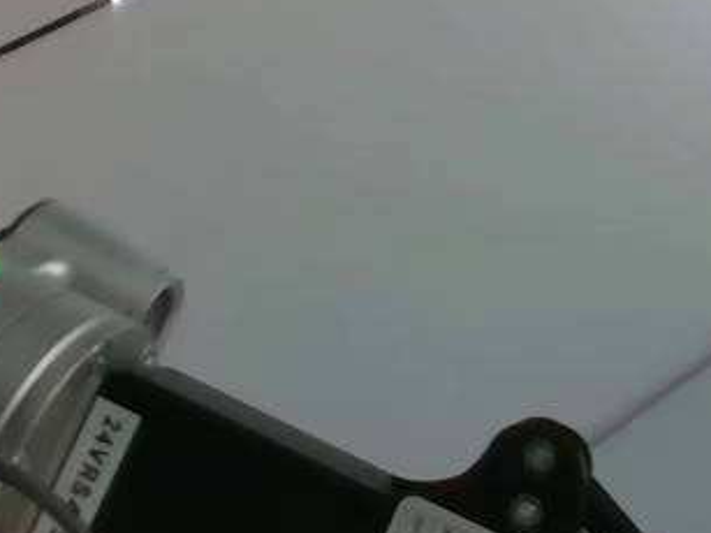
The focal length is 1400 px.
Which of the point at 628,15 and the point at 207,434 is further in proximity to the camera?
the point at 628,15

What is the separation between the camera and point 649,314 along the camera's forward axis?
33.05 inches

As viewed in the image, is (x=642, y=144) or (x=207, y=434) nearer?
(x=207, y=434)

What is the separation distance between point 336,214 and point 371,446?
13.3 cm

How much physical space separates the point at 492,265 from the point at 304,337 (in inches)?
4.65

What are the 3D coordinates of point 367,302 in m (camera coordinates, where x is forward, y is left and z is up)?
(0.767, -0.006, -0.020)

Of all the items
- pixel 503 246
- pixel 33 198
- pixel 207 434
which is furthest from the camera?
pixel 503 246

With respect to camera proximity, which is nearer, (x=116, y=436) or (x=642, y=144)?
(x=116, y=436)

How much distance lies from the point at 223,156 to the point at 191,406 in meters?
0.469

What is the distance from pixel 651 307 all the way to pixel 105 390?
2.030ft

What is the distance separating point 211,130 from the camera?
717mm

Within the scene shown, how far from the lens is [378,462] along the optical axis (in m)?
0.784

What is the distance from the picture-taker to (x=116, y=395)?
262 millimetres

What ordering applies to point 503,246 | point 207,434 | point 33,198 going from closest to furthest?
point 207,434
point 33,198
point 503,246

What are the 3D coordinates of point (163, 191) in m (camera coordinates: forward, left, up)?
(0.713, 0.095, 0.037)

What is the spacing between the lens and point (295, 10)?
2.382ft

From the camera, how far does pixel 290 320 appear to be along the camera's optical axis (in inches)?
29.56

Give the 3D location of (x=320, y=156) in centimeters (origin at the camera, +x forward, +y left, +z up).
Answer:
(74.3, 1.8, 5.8)

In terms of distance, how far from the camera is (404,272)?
0.773 m

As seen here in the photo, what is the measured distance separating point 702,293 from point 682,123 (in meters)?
0.107

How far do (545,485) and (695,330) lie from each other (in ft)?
2.063

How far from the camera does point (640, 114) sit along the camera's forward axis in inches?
32.14

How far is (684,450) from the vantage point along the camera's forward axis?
0.794 metres
